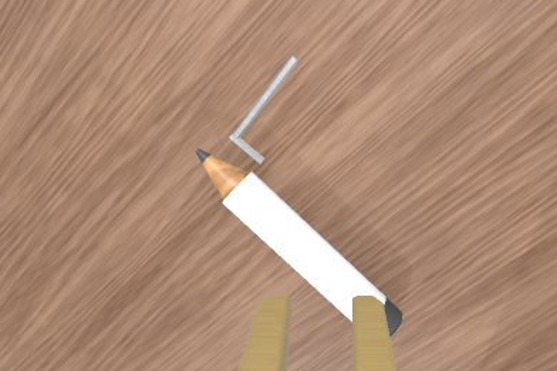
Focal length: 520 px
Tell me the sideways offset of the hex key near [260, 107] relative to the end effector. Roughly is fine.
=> Probably 3 cm to the left.
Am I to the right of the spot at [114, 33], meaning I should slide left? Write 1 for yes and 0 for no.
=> 1
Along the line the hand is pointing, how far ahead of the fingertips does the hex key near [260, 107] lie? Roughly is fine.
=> Something like 11 cm.
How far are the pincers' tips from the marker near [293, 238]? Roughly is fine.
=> Roughly 10 cm.
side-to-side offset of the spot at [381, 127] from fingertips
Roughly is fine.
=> 2 cm to the right, approximately.
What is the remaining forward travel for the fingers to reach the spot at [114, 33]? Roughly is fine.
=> Approximately 13 cm.
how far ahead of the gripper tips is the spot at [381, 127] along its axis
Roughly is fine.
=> 10 cm.
